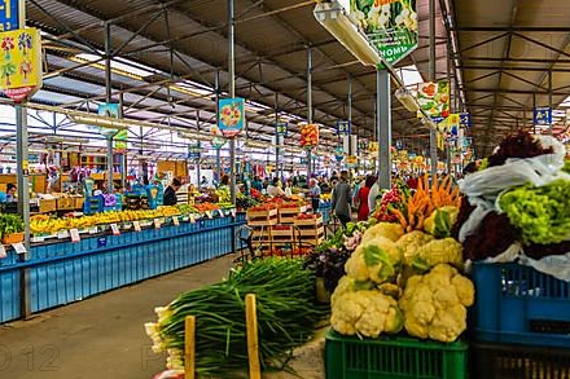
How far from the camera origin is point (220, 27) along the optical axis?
1240 centimetres

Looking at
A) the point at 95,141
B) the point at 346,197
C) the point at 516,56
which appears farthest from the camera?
the point at 95,141

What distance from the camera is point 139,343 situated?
520 cm

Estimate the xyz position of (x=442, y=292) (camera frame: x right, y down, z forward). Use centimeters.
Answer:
(55, 36, 179)

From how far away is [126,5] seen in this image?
11.3 m

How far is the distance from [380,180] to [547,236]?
10.3 ft

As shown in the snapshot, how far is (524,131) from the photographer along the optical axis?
2060mm

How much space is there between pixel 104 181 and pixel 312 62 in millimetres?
9051

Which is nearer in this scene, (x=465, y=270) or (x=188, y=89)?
(x=465, y=270)

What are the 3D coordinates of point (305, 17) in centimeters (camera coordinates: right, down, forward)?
(54, -466, 1358)

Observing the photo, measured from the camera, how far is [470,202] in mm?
1975

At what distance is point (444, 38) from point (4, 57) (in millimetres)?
12531

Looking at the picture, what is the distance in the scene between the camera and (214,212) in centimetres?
1113

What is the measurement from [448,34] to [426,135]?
1067 inches

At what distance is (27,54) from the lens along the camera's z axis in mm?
5517

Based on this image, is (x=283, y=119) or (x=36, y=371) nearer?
(x=36, y=371)

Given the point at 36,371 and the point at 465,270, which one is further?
the point at 36,371

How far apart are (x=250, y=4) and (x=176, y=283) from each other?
7.30 meters

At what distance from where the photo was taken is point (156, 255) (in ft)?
29.4

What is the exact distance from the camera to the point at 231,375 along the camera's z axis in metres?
2.03

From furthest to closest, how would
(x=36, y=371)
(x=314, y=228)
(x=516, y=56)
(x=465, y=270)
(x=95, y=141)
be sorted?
(x=95, y=141) > (x=516, y=56) > (x=314, y=228) > (x=36, y=371) > (x=465, y=270)

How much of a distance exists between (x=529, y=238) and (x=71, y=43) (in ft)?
45.0

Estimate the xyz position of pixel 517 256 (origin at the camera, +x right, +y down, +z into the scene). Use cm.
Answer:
(79, 23, 173)
